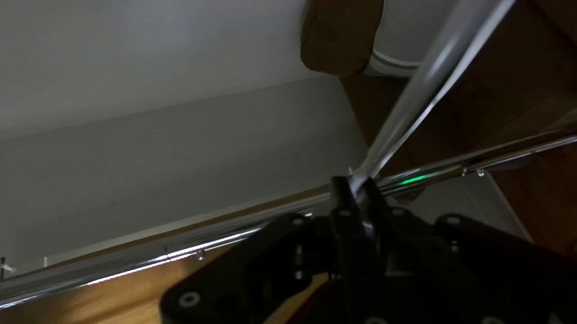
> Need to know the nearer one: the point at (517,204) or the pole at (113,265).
The pole at (113,265)
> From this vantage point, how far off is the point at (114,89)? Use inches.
60.9 inches
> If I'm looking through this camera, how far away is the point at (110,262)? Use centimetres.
32.1 centimetres
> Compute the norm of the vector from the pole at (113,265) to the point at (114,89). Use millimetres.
1459 millimetres
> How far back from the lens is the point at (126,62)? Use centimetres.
146.0 centimetres
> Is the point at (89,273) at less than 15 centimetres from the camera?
Nope
